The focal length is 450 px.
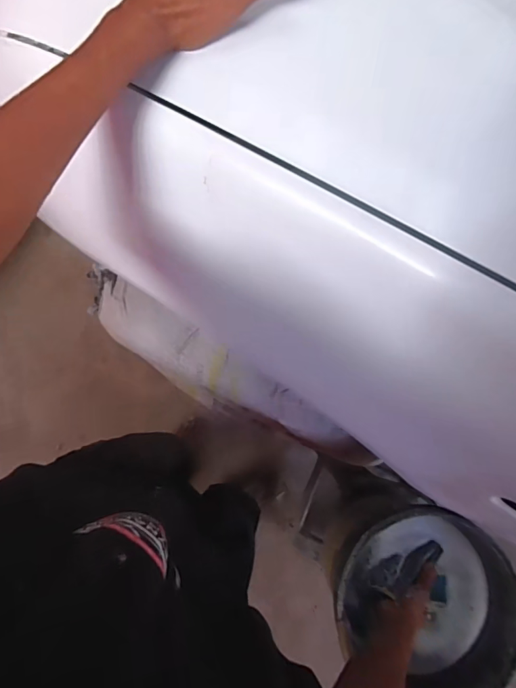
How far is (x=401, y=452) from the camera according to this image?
0.553 metres

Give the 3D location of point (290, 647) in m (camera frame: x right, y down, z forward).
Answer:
(0.097, 0.905, 1.368)

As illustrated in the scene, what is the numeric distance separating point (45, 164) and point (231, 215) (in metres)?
0.167

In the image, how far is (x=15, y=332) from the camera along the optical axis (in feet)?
4.970

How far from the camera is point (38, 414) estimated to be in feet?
5.106

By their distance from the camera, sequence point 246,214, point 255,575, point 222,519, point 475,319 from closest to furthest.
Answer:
point 475,319 → point 246,214 → point 222,519 → point 255,575

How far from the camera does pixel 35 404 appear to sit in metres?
1.554

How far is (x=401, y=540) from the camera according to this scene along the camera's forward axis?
2.757 ft

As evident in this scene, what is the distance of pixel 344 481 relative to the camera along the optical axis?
44.15 inches

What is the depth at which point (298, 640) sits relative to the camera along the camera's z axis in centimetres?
136.9

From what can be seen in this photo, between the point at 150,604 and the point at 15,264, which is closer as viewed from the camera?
the point at 150,604

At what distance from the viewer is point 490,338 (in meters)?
0.352

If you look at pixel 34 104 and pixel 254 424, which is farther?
pixel 254 424

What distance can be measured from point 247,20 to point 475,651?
0.978 metres

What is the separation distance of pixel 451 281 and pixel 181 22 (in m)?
0.311

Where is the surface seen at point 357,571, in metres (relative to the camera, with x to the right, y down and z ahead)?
(0.185, 0.420, 0.840)

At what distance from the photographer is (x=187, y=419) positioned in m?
1.562

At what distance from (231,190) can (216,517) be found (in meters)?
0.541

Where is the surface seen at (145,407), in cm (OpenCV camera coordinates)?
(-39.6, 22.3, 159.2)

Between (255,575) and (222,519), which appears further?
(255,575)

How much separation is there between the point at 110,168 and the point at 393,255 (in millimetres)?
311

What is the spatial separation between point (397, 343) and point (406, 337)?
0.014m

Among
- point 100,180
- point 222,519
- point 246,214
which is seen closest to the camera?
point 246,214
